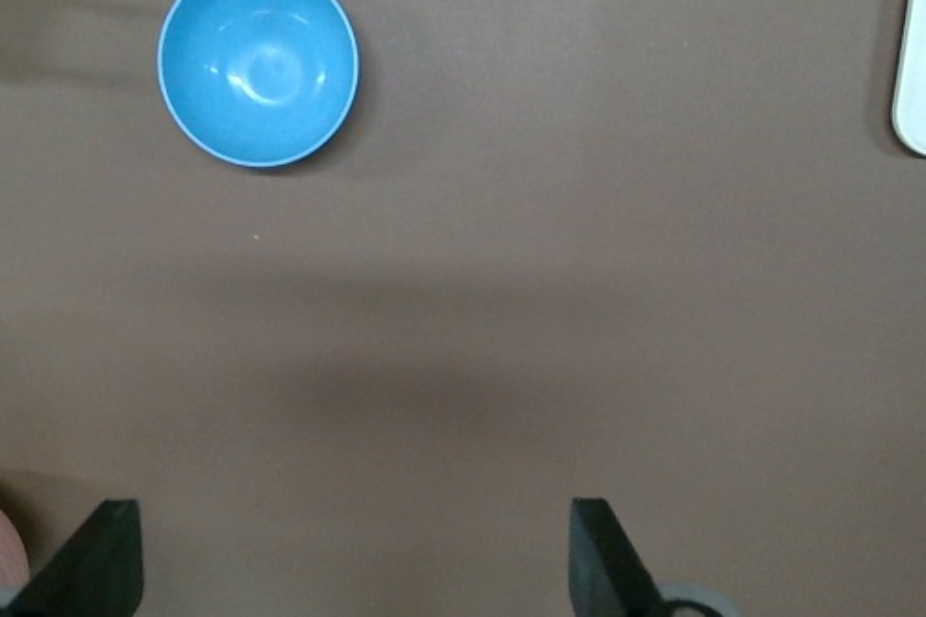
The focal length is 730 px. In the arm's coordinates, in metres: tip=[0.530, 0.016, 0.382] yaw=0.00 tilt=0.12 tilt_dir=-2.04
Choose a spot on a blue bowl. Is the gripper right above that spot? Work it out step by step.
Blue bowl: at (259, 64)
Going straight down, the gripper lands at: (418, 224)
Error right in the image ~ -0.113 m
Error up in the image ~ 0.119 m
Image right, in the arm's axes = (cos(yaw), sin(yaw)) = (cos(0.00), sin(0.00)) = (1.000, 0.000)
Image up, in the arm's axes = (-sin(yaw), cos(yaw)) = (0.000, 1.000)
Move = error right * image right + error up * image up = -0.113 * (1.000, 0.000) + 0.119 * (0.000, 1.000) = (-0.113, 0.119) m
Target = tip + move = (0.530, 0.016) + (-0.113, 0.119) = (0.417, 0.135) m
Length of the move = sqrt((-0.113)**2 + 0.119**2) = 0.164 m
Lined up (within 0.02 m)? 0.164 >= 0.02, so no
